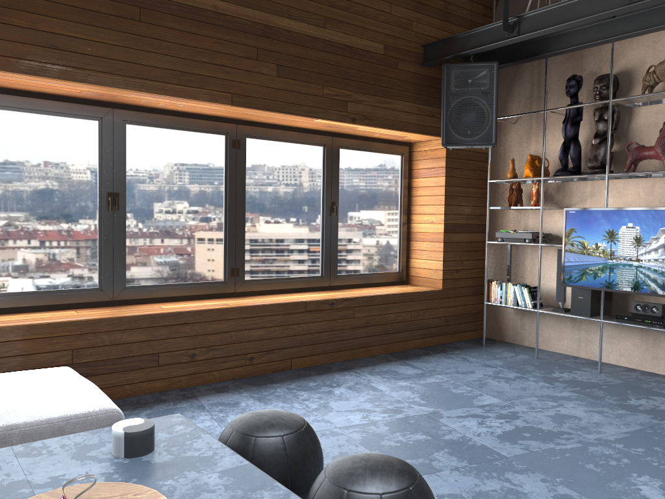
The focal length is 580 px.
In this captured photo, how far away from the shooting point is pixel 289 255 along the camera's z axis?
497 cm

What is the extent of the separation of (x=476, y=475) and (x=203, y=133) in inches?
122

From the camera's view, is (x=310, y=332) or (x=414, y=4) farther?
(x=414, y=4)

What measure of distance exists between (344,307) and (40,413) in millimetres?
2915

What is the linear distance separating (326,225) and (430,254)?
3.65ft

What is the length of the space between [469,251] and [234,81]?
114 inches

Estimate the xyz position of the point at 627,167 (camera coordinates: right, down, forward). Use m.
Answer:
(2.26, -0.62, 4.41)

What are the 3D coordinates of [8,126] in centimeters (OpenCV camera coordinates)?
(-205, -77, 364)

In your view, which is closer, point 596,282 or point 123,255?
point 123,255

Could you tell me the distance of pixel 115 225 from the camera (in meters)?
4.06

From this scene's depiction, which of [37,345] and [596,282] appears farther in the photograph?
[596,282]

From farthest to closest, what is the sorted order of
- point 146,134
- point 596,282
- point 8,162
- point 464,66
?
point 464,66
point 596,282
point 146,134
point 8,162

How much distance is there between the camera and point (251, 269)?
4755mm

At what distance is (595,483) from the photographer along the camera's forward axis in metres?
2.60

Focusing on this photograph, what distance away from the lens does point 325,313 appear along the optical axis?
4646mm

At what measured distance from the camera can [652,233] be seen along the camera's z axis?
13.5 feet

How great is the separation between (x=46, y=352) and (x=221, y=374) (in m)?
1.17

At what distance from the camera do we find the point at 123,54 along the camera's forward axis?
11.8ft

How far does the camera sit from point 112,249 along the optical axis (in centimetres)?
406

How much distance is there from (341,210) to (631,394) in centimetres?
274

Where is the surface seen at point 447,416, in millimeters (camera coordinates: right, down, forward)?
(690, 1010, 3467)

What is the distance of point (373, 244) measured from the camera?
5548 millimetres

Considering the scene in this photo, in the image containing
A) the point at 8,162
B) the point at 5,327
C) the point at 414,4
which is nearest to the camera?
the point at 5,327
